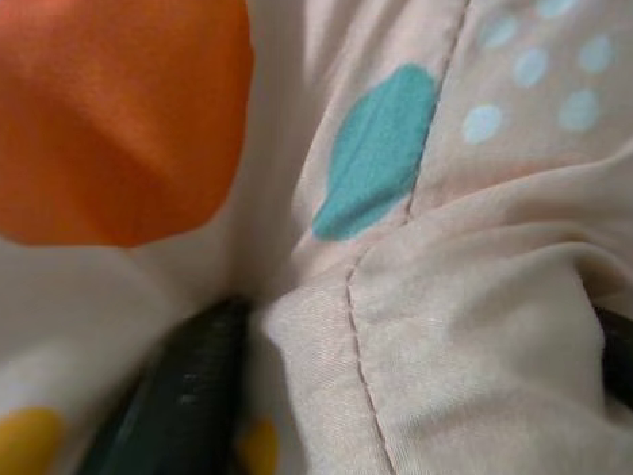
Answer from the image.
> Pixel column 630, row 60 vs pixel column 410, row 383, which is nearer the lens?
pixel column 410, row 383
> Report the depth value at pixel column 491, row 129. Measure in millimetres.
about 86 millimeters
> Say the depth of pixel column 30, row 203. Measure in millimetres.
about 79 millimeters
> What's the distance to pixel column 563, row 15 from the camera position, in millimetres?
about 91 millimeters
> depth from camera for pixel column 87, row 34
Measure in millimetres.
about 86 millimeters
